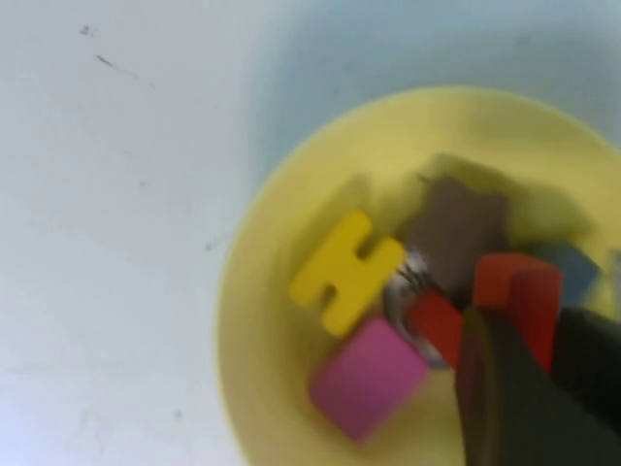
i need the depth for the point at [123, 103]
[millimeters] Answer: 200 millimeters
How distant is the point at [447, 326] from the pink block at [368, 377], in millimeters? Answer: 30 millimeters
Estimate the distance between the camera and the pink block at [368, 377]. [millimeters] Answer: 187 millimeters
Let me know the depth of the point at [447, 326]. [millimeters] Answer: 181 millimeters
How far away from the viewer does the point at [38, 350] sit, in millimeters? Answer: 200 millimeters
